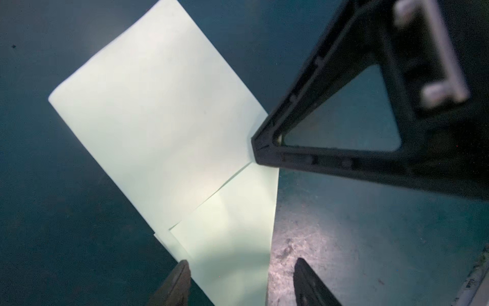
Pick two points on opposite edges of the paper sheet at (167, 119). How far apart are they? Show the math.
Actual span: about 19.6 cm
Edges: (108, 44), (270, 249)
Apparent span = sqrt((270 - 108)^2 + (249 - 44)^2) = 261 px
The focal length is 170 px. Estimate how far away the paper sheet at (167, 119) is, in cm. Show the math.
Distance = focal length * actual span / apparent span = 170 * 19.6 / 261 = 12.8 cm
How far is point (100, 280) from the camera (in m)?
0.112
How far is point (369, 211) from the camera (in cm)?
14.8
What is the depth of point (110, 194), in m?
0.124
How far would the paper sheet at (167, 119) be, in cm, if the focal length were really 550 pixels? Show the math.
Distance = focal length * actual span / apparent span = 550 * 19.6 / 261 = 41.3 cm
